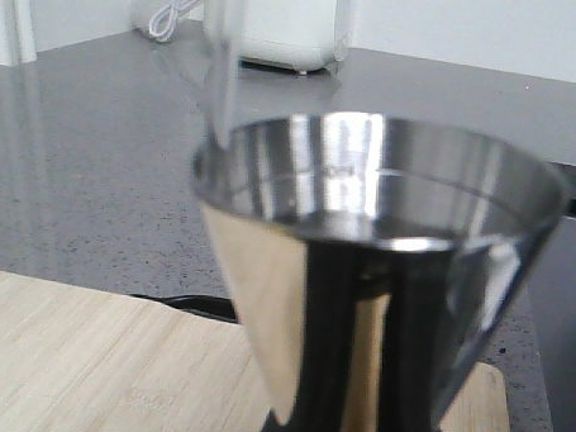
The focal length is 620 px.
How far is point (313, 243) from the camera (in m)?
0.063
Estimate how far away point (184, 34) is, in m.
1.097
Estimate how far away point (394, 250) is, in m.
0.062
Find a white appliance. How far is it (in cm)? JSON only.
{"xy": [291, 34], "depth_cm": 90.2}
